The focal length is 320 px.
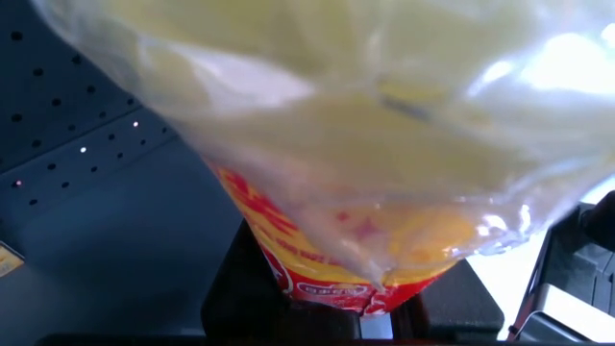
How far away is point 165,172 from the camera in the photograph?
325 mm

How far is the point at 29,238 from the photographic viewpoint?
25.7cm

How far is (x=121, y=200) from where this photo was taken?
0.979 feet

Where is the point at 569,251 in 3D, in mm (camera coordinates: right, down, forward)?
(403, 113, 475)

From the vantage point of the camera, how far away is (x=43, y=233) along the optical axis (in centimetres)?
26.3

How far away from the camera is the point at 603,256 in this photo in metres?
0.48

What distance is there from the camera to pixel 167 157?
0.34 m

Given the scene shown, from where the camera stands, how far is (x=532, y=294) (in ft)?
1.42

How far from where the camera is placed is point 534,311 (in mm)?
406

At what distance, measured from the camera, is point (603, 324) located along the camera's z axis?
0.41m

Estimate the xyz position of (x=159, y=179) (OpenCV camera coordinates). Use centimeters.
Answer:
(-15.0, 0.2, 32.0)

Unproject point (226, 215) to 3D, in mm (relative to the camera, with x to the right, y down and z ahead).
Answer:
(-81, 38, 316)
